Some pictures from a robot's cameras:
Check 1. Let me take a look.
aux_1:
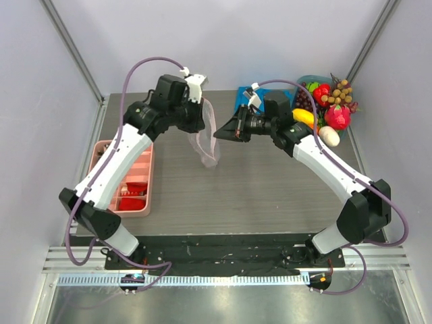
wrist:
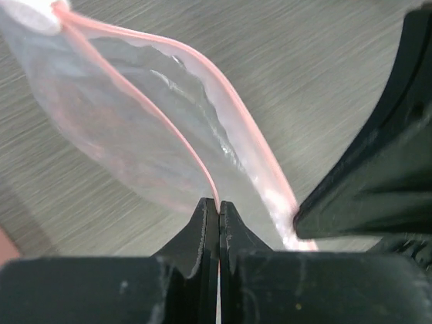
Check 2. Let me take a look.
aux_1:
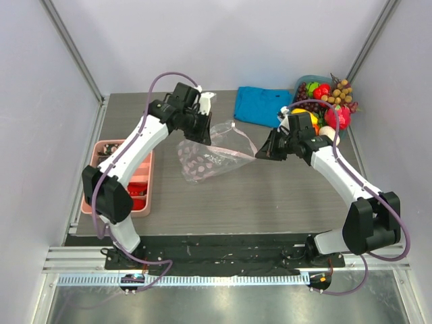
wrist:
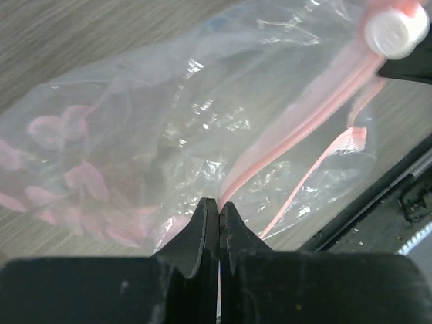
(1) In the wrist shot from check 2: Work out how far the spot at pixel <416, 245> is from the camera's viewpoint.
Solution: 51.7 cm.
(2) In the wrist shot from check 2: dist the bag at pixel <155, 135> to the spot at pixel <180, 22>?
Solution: 11.9 cm.
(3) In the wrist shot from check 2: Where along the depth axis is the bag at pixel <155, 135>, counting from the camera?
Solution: 33.1 cm.
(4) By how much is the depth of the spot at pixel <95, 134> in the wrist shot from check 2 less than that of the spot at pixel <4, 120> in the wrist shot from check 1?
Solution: 8.3 cm.
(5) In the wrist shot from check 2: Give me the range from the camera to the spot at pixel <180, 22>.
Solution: 31.2 cm.
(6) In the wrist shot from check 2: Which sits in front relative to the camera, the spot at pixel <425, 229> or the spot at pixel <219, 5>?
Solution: The spot at pixel <219, 5>.
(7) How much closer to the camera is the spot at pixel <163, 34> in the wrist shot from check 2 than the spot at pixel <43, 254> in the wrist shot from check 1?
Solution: 8.9 cm.
